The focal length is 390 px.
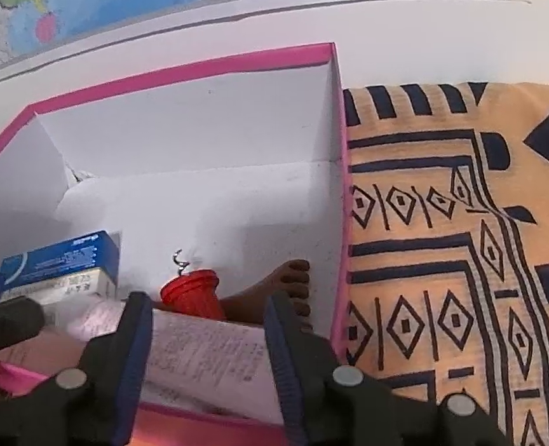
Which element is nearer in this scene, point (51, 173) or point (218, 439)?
point (218, 439)

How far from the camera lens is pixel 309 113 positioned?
0.960ft

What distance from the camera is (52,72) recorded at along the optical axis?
13.83 inches

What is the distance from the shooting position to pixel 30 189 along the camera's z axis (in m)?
0.321

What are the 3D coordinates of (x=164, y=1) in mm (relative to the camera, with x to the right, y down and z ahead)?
(-87, -189, 284)

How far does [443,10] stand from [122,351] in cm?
30.7

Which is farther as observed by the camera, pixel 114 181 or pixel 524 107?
pixel 114 181

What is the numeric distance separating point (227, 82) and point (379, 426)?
26.4 centimetres

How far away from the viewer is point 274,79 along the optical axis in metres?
0.274

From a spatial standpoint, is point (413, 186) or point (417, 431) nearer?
point (417, 431)

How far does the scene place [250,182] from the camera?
32.8 centimetres

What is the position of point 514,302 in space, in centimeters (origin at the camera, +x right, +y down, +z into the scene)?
(15.6, 5.1, 21.4)

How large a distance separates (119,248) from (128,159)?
97 mm

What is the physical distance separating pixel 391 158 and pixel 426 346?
0.158 meters

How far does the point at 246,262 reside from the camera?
27.2 centimetres

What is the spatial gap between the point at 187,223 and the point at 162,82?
116 millimetres

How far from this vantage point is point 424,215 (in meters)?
0.275

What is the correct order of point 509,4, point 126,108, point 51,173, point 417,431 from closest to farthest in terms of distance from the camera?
point 417,431 → point 509,4 → point 126,108 → point 51,173

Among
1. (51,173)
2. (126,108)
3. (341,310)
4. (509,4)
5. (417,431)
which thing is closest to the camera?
(417,431)

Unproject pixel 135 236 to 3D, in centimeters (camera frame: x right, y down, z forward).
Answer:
(-11.6, 1.1, 31.3)

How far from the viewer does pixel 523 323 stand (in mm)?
200

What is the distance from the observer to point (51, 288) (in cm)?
24.8

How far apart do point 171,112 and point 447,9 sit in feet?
0.794
